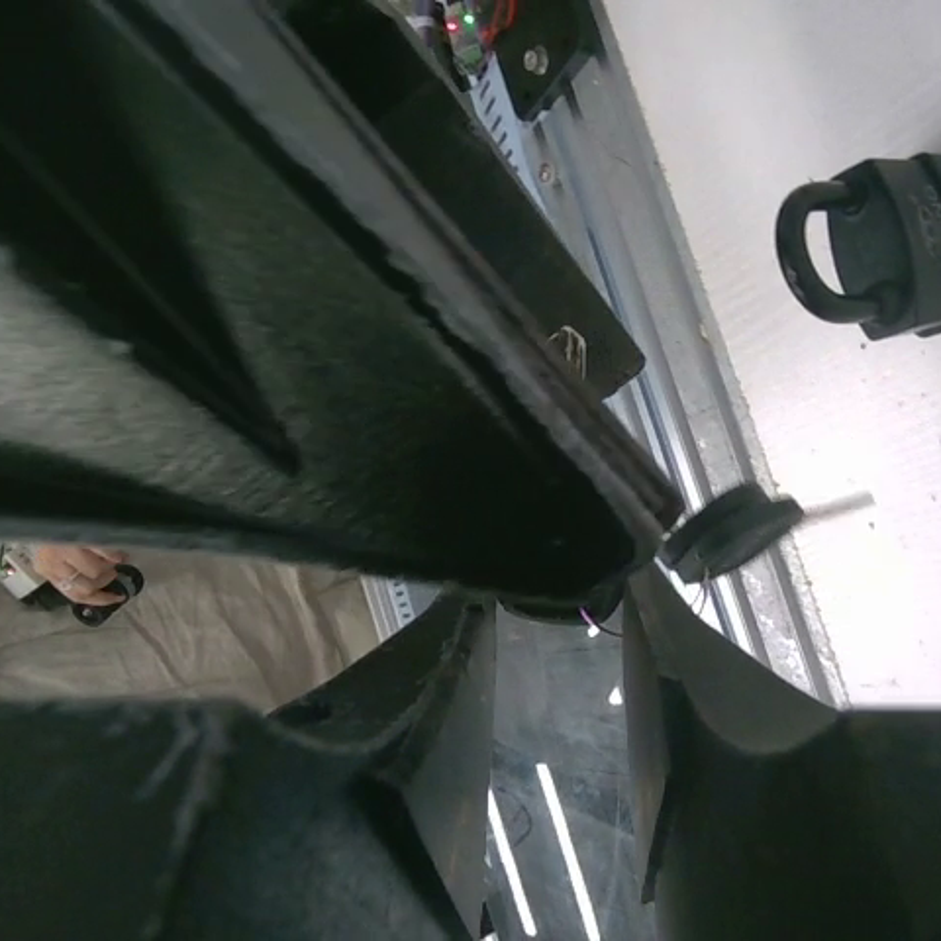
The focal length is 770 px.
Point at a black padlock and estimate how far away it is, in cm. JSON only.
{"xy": [910, 236], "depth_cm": 22.3}
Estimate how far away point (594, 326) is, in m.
0.151
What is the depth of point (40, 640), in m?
0.795
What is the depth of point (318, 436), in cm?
7.2
